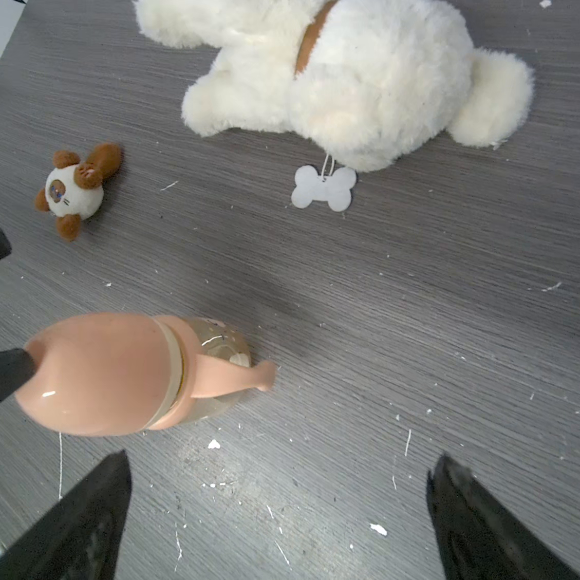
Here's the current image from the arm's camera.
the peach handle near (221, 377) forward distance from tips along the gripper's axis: 9.4cm
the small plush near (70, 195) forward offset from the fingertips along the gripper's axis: 29.9cm
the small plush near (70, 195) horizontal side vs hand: left
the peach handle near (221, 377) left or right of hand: left
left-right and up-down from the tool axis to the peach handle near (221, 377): 4.2cm to the left, 5.4cm down
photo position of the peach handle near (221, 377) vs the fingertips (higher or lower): higher
